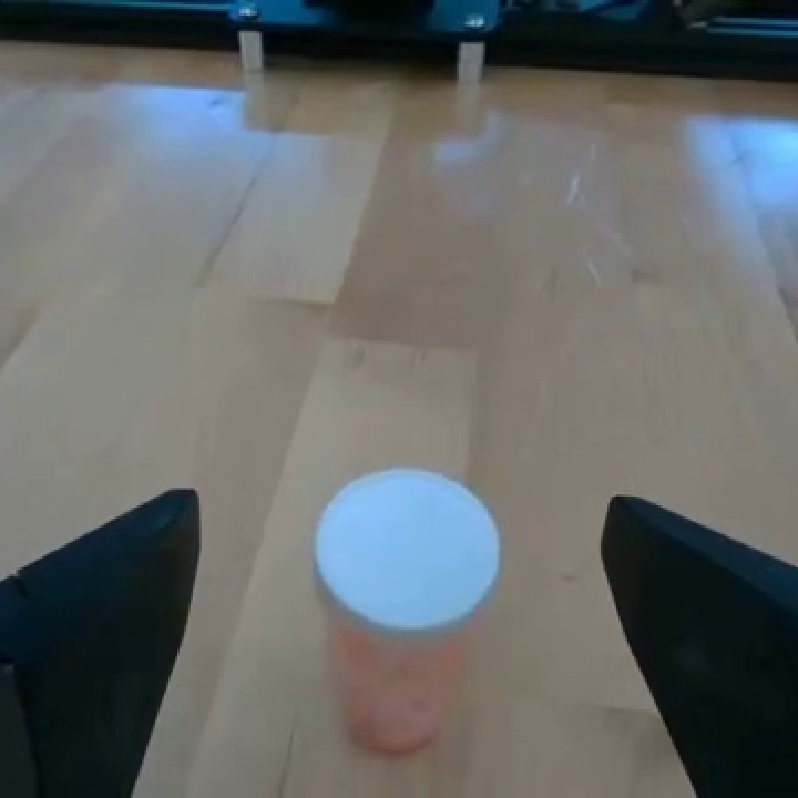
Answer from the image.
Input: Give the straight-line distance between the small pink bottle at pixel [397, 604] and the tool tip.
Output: 0.014 metres
